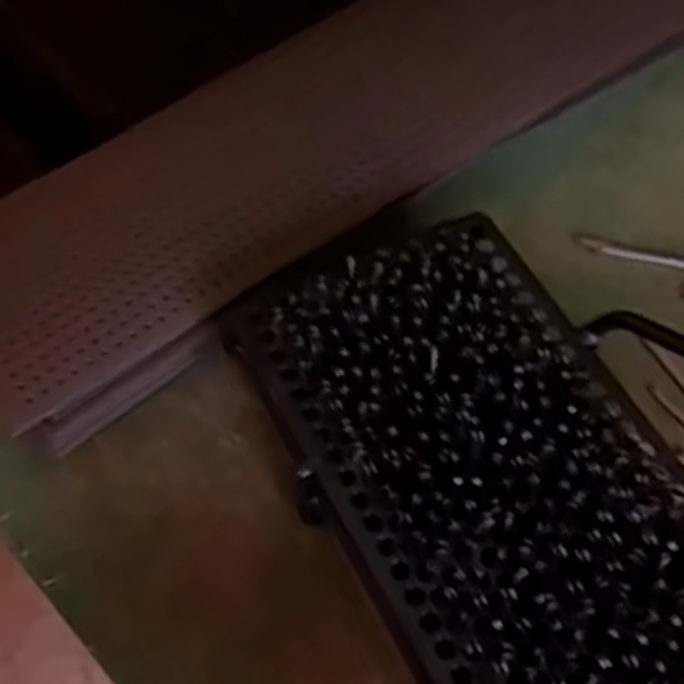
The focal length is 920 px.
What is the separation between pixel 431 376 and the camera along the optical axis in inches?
16.07

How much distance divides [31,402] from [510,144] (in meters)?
0.339

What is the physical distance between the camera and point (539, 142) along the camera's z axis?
607mm

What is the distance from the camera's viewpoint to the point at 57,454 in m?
0.472

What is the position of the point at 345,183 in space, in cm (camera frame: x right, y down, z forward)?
(0.2, -8.9, 52.5)

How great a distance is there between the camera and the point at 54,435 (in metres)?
0.467

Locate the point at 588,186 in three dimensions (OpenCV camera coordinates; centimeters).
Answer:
(15.3, -9.6, 58.3)

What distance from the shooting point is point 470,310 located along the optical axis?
1.419 feet

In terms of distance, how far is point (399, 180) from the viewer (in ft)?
1.768

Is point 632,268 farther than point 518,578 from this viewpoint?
Yes

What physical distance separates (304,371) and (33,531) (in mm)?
162

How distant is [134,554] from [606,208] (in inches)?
13.64

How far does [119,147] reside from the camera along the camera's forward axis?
55.8 cm

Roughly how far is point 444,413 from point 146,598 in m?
0.172

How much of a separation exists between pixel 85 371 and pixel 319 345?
0.128 metres

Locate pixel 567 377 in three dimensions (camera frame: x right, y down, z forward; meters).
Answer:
(0.101, 0.016, 0.414)

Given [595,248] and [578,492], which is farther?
[595,248]

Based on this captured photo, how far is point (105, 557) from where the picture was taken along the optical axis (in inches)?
17.71

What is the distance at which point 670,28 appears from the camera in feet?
2.001

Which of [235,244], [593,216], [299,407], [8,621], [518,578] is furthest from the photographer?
[8,621]

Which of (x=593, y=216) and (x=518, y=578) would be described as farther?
(x=593, y=216)

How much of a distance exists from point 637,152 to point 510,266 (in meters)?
0.189

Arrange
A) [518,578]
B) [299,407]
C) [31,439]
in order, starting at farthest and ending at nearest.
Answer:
[31,439]
[299,407]
[518,578]
